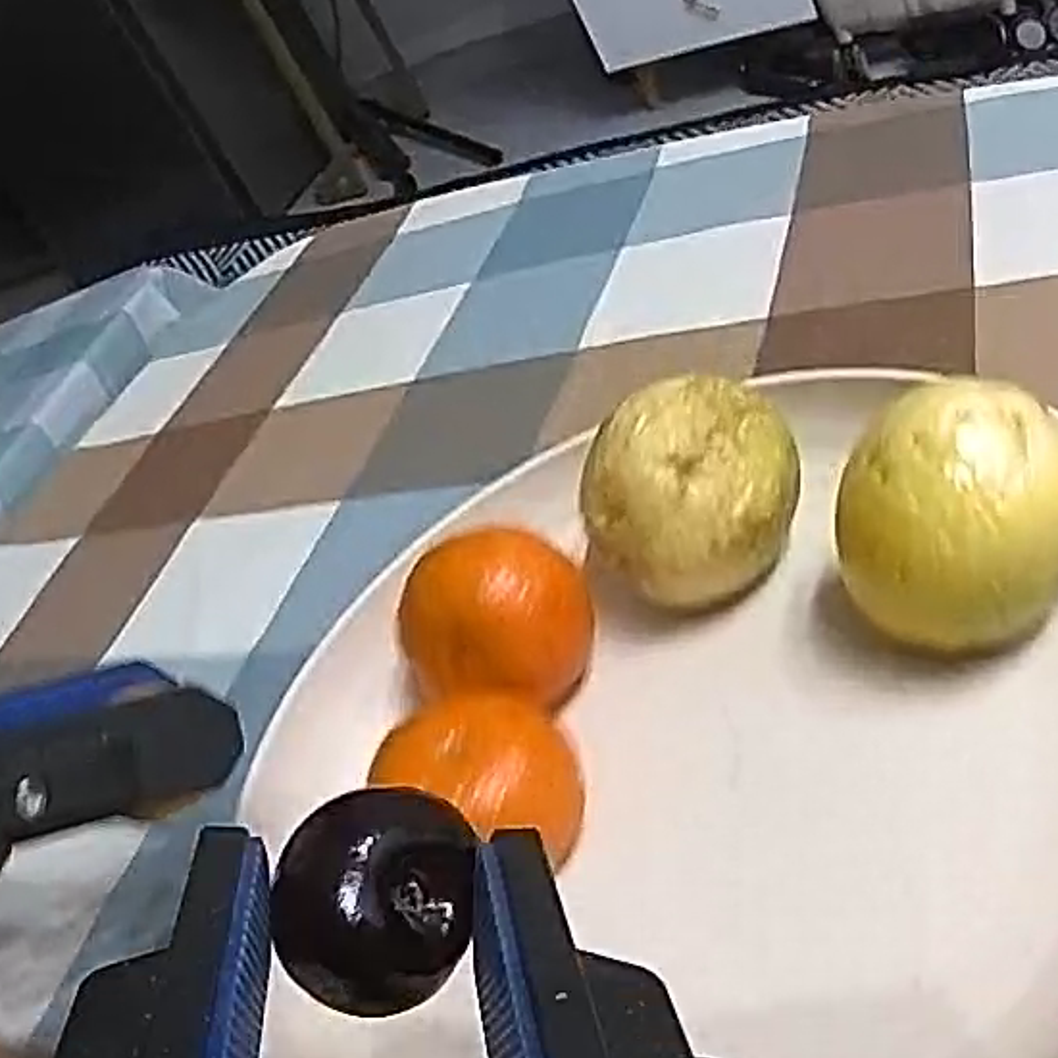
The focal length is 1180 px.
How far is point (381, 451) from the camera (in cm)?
38.9
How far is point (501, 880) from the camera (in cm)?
11.2
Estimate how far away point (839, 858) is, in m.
0.195
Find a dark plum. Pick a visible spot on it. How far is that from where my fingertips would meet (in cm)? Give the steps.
Where the fingertips would meet: at (374, 909), depth ≈ 12.9 cm
Dark plum: at (374, 903), depth ≈ 11.9 cm
Ahead = object depth - fingertip depth = 11.9 - 12.9 = -1.0 cm
Right of the fingertips ≈ 0.0 cm
Down from the fingertips ≈ -0.4 cm
Total distance = sqrt(ahead^2 + right^2 + down^2) = sqrt((-1.0)^2 + 0.0^2 + (-0.4)^2) = 1.1 cm
